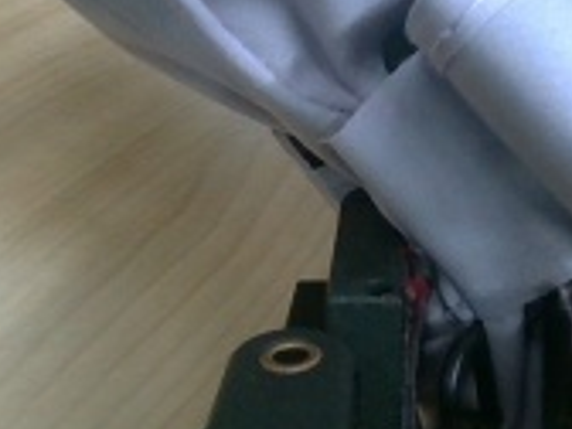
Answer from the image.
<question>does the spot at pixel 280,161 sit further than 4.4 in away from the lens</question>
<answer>yes</answer>
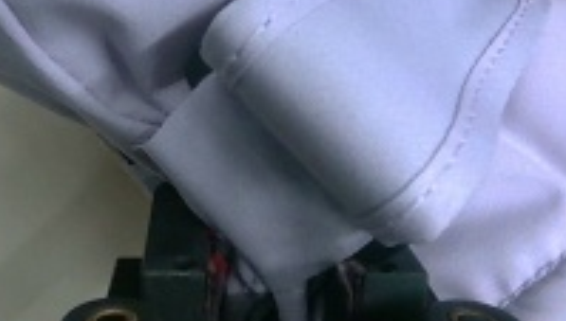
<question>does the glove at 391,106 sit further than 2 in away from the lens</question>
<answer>yes</answer>
